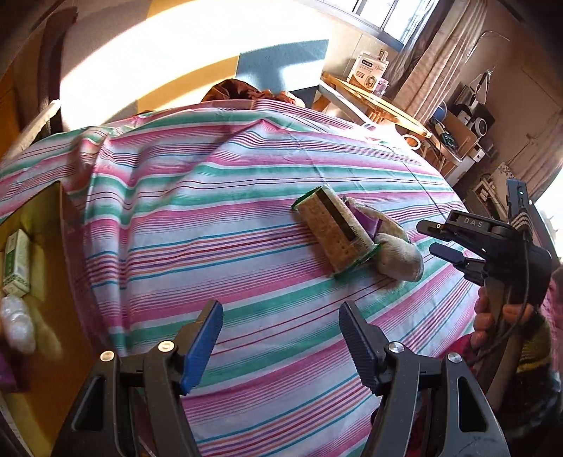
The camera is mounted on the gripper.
In this image, the depth of the spot at pixel (127, 104) is roughly twenty-one inches.
In this image, the depth of the spot at pixel (394, 160) is roughly nineteen inches.
In this image, the depth of the spot at pixel (144, 335) is roughly six inches.
In this image, the depth of the spot at pixel (334, 226) is roughly nine inches.
